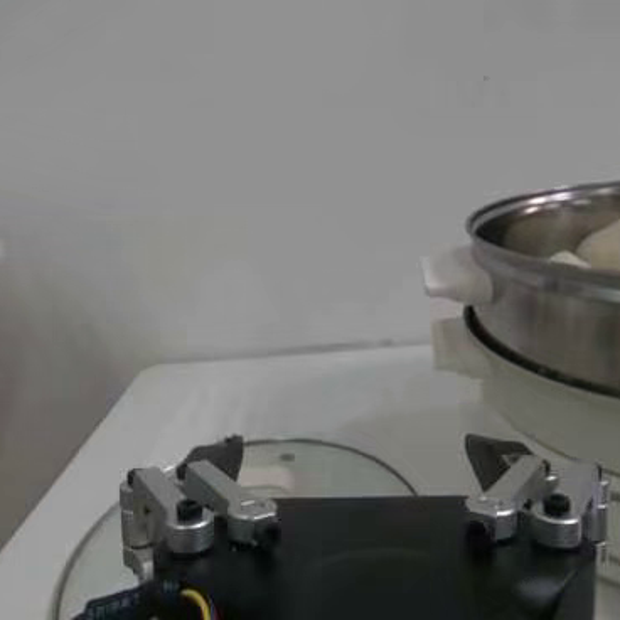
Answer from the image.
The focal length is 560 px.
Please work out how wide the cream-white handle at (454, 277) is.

I'd put it at 4.1cm.

